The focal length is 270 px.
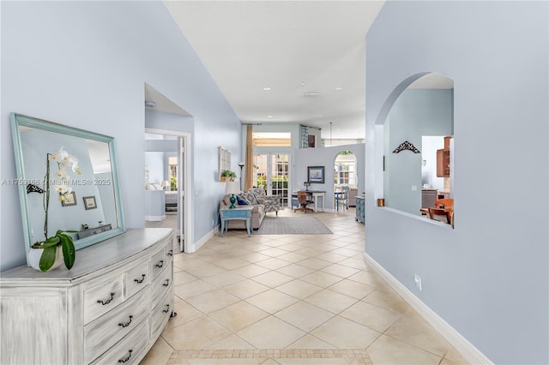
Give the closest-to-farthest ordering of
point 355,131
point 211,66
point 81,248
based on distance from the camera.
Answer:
point 81,248
point 211,66
point 355,131

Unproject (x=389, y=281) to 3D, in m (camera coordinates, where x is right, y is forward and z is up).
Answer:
(1.39, 3.32, -1.20)

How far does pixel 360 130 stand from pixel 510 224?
36.5 ft

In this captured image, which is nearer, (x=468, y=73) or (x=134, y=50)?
(x=468, y=73)

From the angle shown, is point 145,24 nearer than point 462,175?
No

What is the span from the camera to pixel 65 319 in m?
1.30

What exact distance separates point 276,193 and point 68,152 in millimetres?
9694

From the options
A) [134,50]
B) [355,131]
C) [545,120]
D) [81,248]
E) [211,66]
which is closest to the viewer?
[545,120]

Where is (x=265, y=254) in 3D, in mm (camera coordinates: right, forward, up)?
(-156, 4754, -1242)

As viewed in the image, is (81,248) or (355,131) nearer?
(81,248)

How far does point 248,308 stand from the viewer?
2787mm

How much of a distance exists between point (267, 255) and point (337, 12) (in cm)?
371

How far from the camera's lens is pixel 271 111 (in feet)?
29.0

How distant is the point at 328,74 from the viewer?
5.59m

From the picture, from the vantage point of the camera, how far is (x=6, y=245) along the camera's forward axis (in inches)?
55.9

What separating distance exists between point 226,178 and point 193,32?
142 inches

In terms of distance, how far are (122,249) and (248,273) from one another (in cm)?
224

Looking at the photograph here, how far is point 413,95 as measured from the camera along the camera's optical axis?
226 inches

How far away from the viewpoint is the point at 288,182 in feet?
37.1

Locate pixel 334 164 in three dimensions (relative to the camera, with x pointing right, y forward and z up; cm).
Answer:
(229, 1052, 71)

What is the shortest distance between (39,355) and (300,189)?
33.1ft

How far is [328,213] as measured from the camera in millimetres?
9977

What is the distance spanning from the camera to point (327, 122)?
1056 centimetres
